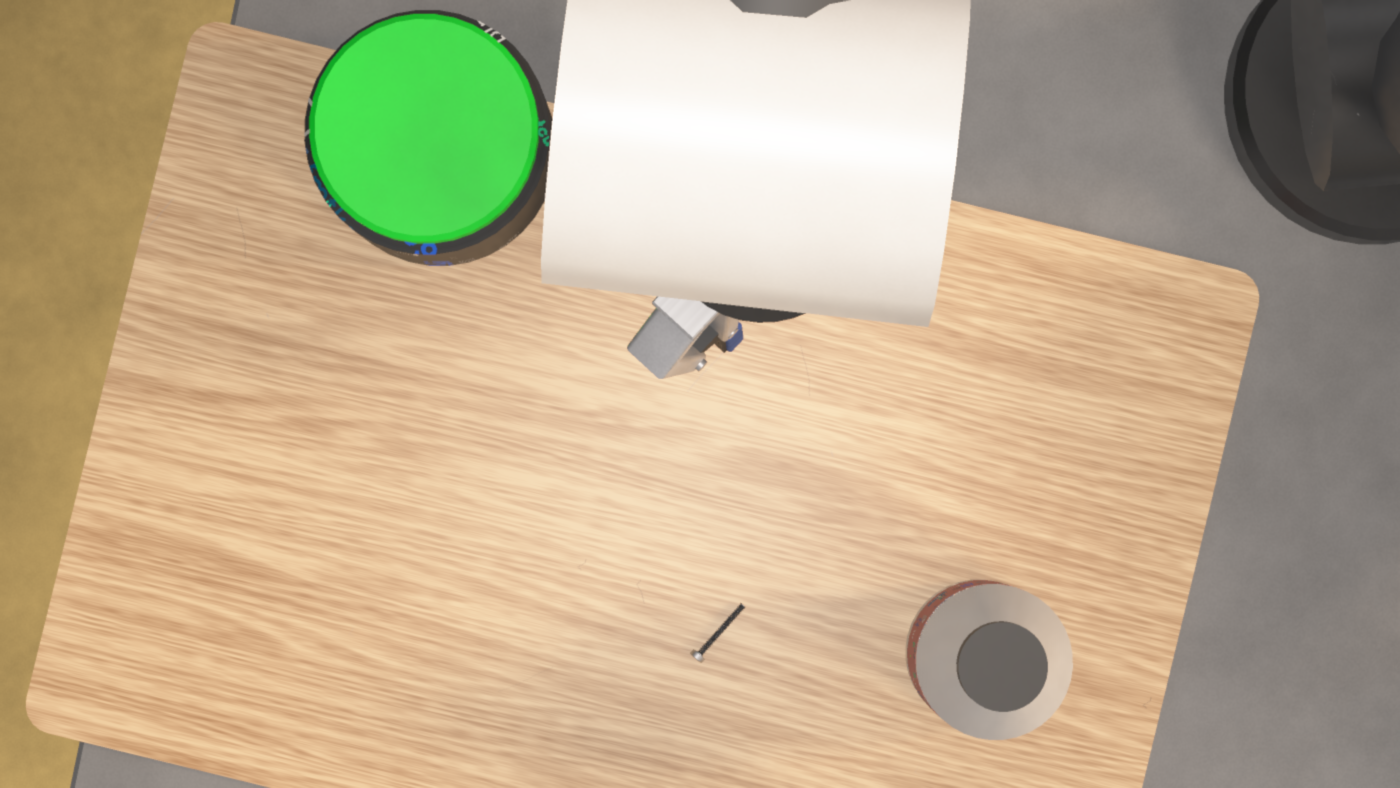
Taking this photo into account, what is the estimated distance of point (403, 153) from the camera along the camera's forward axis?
4.938 feet

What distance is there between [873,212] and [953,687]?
333mm

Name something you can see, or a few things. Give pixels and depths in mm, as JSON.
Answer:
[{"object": "jar", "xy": [430, 137], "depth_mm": 1505}]

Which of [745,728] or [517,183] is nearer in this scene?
[517,183]

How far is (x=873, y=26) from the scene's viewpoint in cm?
120.5

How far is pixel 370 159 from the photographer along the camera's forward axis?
4.938ft

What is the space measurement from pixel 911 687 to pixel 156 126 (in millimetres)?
1064

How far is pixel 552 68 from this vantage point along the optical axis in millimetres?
1613

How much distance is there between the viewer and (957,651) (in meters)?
1.493

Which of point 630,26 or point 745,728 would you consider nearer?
point 630,26

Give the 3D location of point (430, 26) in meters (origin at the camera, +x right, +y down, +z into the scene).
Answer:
(-0.092, -0.125, 1.506)

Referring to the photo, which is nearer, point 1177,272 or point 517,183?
point 517,183

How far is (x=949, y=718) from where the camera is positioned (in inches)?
59.51

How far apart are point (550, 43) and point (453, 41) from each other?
111 millimetres

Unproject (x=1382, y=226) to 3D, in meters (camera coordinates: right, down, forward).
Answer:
(0.244, -0.060, 1.577)

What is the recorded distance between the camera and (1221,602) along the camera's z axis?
5.278 ft

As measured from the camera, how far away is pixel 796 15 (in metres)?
1.205

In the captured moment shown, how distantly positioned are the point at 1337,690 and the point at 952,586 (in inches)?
5.84
